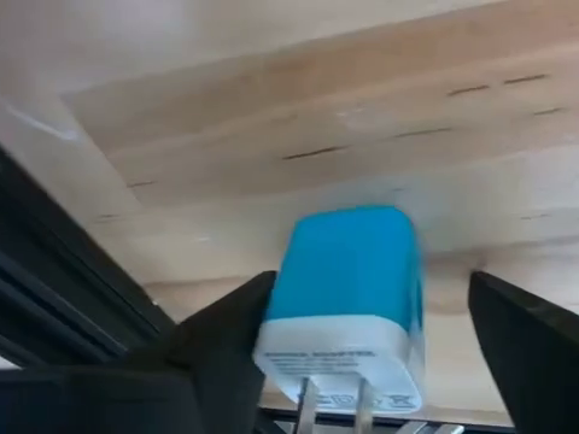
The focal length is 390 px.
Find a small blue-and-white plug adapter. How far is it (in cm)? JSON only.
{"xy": [340, 341], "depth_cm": 7.5}
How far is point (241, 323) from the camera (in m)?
0.077
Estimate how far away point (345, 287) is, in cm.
8.2
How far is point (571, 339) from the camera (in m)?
0.067
